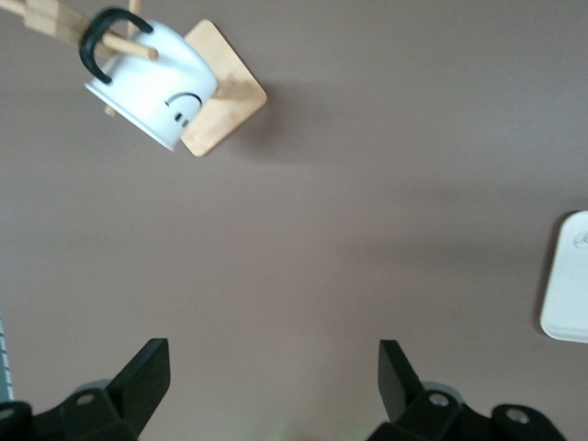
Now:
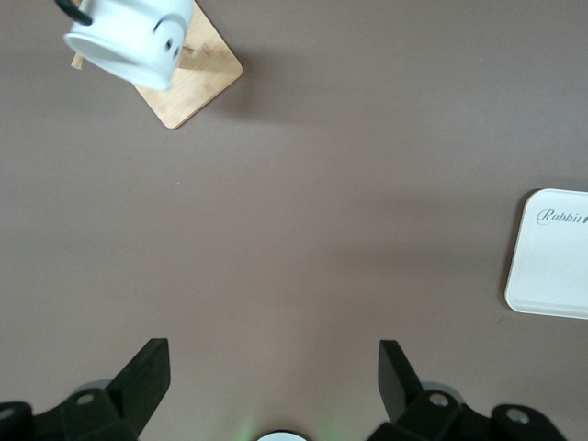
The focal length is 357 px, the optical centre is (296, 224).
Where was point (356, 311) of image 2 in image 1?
[383, 335]
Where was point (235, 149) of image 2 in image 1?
[260, 174]
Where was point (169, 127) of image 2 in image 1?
[196, 155]
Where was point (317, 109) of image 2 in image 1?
[341, 134]
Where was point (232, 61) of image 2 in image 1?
[257, 89]
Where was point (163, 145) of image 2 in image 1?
[191, 172]
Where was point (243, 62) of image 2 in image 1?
[268, 90]
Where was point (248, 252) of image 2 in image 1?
[274, 275]
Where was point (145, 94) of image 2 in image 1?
hidden
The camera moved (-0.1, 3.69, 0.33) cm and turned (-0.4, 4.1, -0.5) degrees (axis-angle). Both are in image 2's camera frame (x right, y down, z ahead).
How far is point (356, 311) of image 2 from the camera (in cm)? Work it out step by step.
Match in image 1: (383, 335)
Lens distortion: small
Corrected for the turn = (383, 335) rotated by (0.4, -4.1, 0.5) degrees = (355, 331)
Disparity in y = 331 − 311 = 20 px
Pixels from centre = 331 − 224 = 107 px
Depth = (focal length × move down − pixels from centre × move ahead) / disparity = (357 × 3.69 − 107 × 0.33) / 20 = (1317.33 − 35.31) / 20 = 1282.02 / 20 = 64.1 cm
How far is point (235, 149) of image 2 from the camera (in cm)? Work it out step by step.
Match in image 1: (260, 174)
Lens distortion: small
Corrected for the turn = (260, 174) rotated by (0.4, -4.1, 0.5) degrees = (234, 171)
Disparity in y = 171 − 149 = 22 px
Pixels from centre = 171 − 224 = -53 px
Depth = (focal length × move down − pixels from centre × move ahead) / disparity = (357 × 3.69 − (-53) × 0.33) / 22 = (1317.33 − (-17.49)) / 22 = 1334.82 / 22 = 60.7 cm
